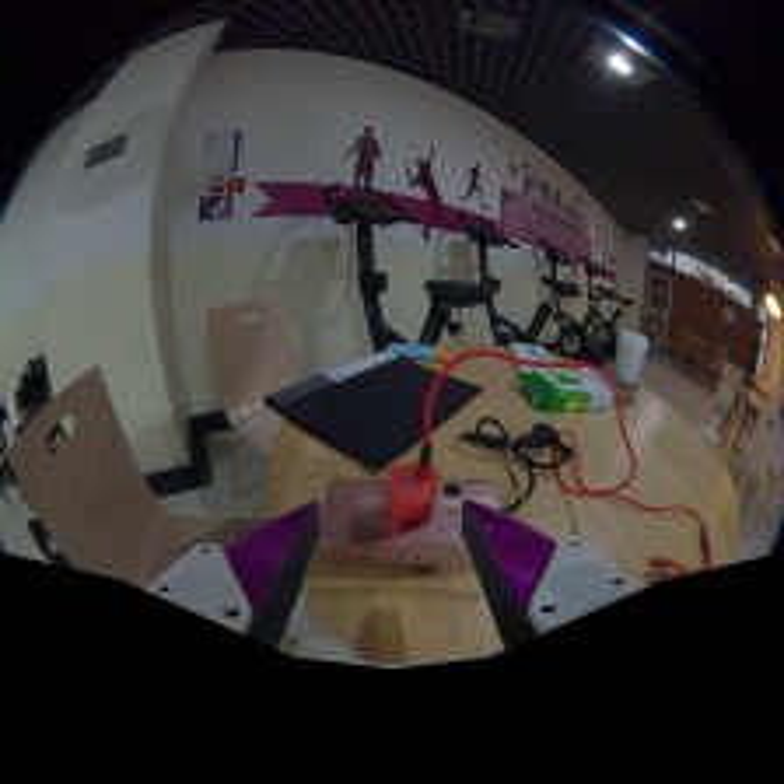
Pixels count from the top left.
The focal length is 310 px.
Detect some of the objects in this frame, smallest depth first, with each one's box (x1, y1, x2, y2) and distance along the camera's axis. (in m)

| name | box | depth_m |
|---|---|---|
| red charger | [388, 466, 438, 528] | 0.215 |
| pink power strip | [318, 480, 497, 567] | 0.230 |
| black cable | [462, 416, 574, 514] | 0.363 |
| black mouse pad | [266, 357, 483, 469] | 0.444 |
| green wipes package | [511, 343, 612, 413] | 0.503 |
| white cup | [616, 329, 648, 388] | 0.532 |
| wooden chair | [206, 298, 298, 494] | 1.111 |

